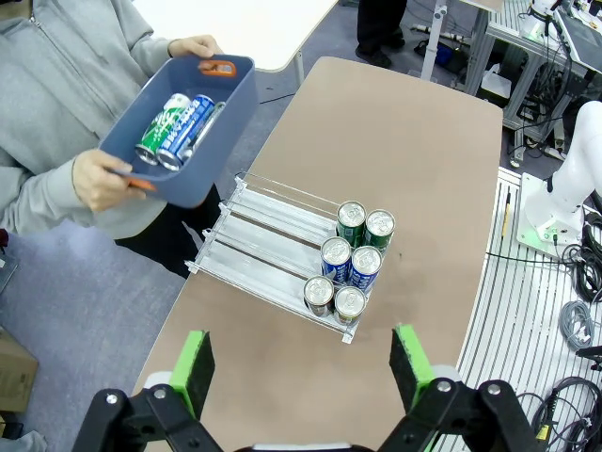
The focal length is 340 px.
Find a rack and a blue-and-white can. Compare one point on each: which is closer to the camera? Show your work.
Rack: at (270, 231), depth ~ 74.3 cm
Blue-and-white can: at (367, 259), depth ~ 55.6 cm
Compare the depths: 55.6 < 74.3
Closer to the camera: blue-and-white can
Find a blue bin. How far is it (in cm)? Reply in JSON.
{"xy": [184, 188], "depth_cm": 50.4}
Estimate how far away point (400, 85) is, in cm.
91.7
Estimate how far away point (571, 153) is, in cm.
62.9
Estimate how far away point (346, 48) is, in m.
2.414
